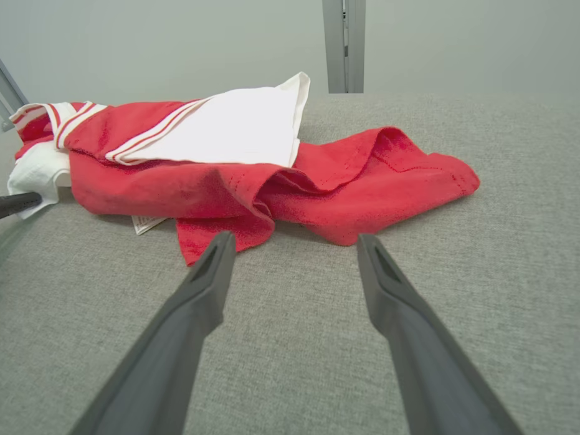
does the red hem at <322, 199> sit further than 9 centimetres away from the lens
yes
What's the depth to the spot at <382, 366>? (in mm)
The camera is 135 millimetres from the spot at <382, 366>.
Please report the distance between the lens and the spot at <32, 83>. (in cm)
Approximately 89.1 centimetres.
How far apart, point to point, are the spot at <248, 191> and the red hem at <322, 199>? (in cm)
Around 5.5 centimetres.
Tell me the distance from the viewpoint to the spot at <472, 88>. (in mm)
It's roughly 589 millimetres from the lens.
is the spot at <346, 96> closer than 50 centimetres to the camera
yes
